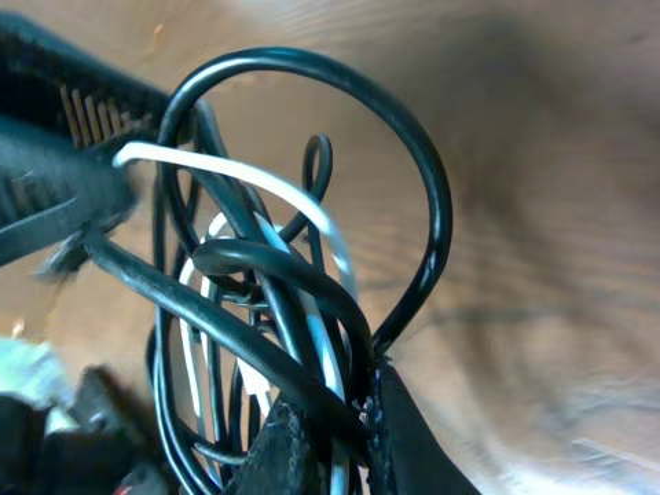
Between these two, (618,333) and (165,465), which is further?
(165,465)

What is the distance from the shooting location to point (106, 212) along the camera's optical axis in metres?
0.118

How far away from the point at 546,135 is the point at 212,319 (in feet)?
0.696

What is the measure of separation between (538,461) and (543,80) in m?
0.192

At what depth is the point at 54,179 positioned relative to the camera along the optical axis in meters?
0.112

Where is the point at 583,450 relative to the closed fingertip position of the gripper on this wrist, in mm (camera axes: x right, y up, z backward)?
(104, -48, -86)

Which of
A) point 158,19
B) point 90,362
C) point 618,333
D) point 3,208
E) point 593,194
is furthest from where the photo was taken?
point 158,19

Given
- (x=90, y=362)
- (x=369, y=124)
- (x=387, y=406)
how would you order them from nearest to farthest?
(x=387, y=406), (x=369, y=124), (x=90, y=362)

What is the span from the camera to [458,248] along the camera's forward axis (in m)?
0.250

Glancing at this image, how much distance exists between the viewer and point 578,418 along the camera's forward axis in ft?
0.608

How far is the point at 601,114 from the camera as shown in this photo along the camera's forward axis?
0.214 metres

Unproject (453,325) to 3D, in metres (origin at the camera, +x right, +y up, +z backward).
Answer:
(0.066, -0.041, -0.239)

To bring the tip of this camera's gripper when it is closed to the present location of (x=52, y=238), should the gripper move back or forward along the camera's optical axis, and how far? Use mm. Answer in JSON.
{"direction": "forward", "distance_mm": 24}

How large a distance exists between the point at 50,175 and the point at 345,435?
0.096 metres

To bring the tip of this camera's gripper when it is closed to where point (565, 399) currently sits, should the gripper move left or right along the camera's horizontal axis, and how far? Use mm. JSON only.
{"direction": "right", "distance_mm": 102}

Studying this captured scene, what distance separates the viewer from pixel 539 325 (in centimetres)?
20.7

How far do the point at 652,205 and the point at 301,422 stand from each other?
188 mm

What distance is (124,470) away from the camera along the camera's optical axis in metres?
0.386

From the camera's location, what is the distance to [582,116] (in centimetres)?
22.1

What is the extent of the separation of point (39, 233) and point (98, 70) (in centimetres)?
6.7

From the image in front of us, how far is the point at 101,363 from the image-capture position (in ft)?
1.938

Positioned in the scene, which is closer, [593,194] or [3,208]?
[3,208]

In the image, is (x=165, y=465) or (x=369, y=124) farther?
(x=165, y=465)

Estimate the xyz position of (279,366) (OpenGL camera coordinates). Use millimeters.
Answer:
(-9, -21, -80)

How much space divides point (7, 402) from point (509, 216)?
39.9cm

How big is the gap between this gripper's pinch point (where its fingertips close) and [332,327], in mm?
17

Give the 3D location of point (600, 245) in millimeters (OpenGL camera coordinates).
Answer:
(120, 1, -198)
